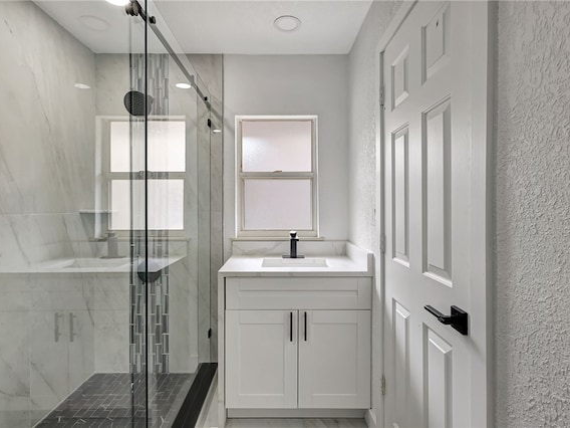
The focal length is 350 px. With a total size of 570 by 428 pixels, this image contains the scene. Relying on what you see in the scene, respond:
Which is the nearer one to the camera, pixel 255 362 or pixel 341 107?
pixel 255 362

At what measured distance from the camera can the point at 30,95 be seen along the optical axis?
3.82ft

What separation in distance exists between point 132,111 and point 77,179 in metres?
0.33

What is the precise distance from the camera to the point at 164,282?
1640mm

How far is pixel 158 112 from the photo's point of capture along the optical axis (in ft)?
5.05

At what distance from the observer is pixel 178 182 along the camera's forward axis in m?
1.82

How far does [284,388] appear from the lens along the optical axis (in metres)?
1.93

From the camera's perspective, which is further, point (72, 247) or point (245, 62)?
point (245, 62)

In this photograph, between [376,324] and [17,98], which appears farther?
[376,324]

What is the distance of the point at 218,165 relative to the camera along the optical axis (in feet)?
8.64

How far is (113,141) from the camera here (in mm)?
1320

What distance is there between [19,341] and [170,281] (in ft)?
2.12

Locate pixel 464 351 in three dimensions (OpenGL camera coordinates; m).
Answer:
(0.50, -0.38, -0.96)

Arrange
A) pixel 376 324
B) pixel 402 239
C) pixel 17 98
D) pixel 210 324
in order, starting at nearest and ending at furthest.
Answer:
pixel 17 98 → pixel 402 239 → pixel 376 324 → pixel 210 324

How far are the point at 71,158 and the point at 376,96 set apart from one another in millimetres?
1422

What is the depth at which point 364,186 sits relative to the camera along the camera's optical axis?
213 cm

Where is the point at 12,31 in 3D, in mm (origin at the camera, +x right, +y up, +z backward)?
(-866, 579, -1089)

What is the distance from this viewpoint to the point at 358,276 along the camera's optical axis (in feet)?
6.33

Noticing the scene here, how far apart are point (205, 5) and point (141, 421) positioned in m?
2.15

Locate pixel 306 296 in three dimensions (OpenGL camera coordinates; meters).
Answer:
(0.12, -0.46, -1.94)

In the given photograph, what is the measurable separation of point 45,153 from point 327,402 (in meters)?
1.82

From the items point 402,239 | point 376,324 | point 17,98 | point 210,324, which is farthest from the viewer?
point 210,324

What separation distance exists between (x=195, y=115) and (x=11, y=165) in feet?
3.76
